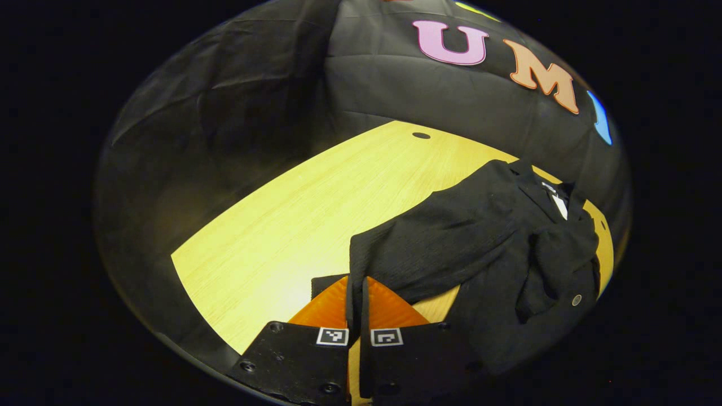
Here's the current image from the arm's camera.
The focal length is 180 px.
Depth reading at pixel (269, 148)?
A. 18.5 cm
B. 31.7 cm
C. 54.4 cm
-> C
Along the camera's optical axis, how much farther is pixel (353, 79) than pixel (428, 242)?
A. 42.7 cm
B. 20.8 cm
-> A
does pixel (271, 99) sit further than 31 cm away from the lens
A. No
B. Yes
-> B
